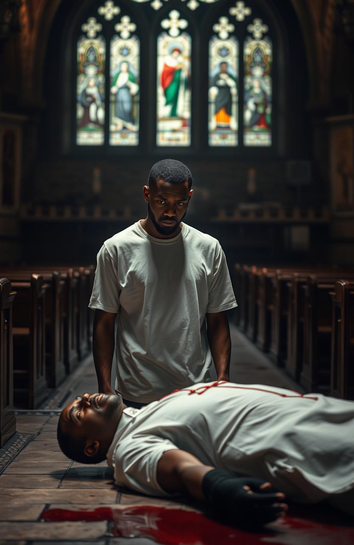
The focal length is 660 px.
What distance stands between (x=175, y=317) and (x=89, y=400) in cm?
52

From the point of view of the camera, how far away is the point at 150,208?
9.26 ft

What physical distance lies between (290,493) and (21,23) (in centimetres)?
1225

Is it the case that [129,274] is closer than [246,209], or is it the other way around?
[129,274]

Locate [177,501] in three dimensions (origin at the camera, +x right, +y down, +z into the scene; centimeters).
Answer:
(0, 87, 251)

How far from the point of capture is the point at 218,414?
2473 mm

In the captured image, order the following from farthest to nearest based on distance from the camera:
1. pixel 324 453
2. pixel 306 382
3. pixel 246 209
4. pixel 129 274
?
pixel 246 209 > pixel 306 382 > pixel 129 274 > pixel 324 453

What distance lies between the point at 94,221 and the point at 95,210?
0.22 metres

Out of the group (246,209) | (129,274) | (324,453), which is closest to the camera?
(324,453)

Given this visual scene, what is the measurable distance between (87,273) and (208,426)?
5.78 m

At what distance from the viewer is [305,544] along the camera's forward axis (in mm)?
2111

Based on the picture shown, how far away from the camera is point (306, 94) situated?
44.7 feet

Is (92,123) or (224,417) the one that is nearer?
(224,417)

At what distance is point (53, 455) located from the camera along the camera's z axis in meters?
3.38

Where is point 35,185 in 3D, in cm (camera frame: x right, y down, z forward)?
(-289, -177, 1352)

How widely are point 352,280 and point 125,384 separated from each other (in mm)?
3662

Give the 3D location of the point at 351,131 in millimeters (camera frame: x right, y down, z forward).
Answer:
(3284, -2650, 12469)

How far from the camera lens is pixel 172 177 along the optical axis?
2682mm

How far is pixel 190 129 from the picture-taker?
552 inches

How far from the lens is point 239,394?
2539 millimetres

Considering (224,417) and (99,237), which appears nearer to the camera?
(224,417)

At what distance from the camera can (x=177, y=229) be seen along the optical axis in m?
2.89

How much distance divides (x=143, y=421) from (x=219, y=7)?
1292cm
